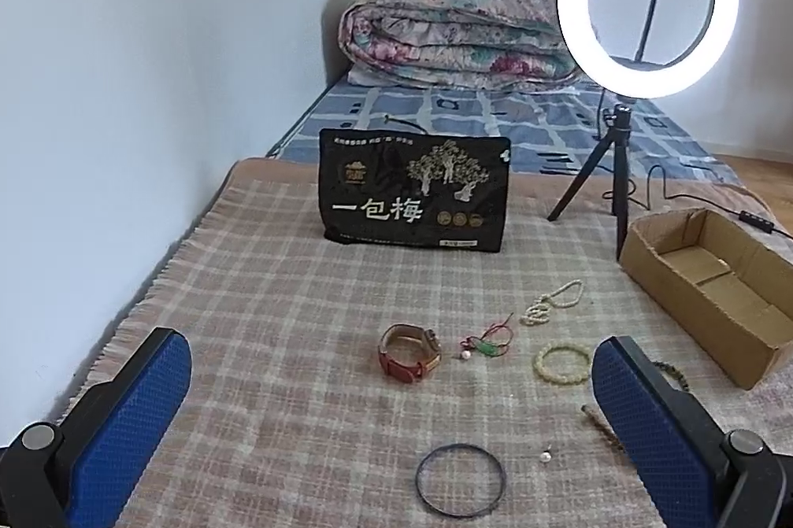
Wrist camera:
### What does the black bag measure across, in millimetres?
144 mm

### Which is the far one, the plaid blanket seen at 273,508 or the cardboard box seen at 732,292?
the cardboard box

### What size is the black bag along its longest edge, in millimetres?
235 mm

